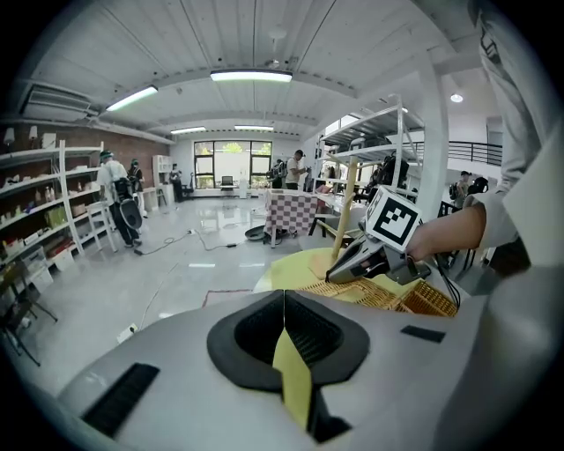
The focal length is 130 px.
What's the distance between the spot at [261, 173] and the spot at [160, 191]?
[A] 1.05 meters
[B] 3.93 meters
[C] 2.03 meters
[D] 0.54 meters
[B] 3.93 meters
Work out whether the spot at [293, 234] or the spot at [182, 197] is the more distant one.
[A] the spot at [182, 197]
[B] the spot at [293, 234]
[A] the spot at [182, 197]
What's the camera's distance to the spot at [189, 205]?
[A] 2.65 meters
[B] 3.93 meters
[B] 3.93 meters
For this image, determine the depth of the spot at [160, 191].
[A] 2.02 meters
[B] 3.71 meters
[B] 3.71 meters
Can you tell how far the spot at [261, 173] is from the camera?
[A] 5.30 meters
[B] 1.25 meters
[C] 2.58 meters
[A] 5.30 meters
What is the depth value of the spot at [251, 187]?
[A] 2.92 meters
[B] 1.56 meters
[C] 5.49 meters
[C] 5.49 meters
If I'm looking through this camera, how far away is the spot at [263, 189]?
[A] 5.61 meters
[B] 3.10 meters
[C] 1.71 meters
[A] 5.61 meters
